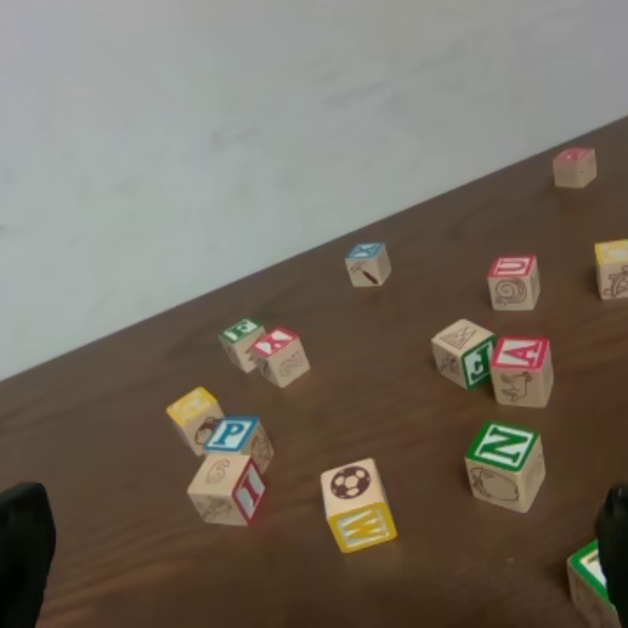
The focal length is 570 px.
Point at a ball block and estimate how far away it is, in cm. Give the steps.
Position in the image: (461, 342)
Opposite edges: (456, 383), (466, 321)
Apparent size = √((466 − 456)² + (383 − 321)²) = 63 px
Actual size ≈ 4.1 cm
Distance = focal length × actual size / apparent size = 570 × 4.1 / 63 = 37.1 cm
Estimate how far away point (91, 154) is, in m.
0.538
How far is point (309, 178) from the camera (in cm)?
60.6
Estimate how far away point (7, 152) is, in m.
0.519
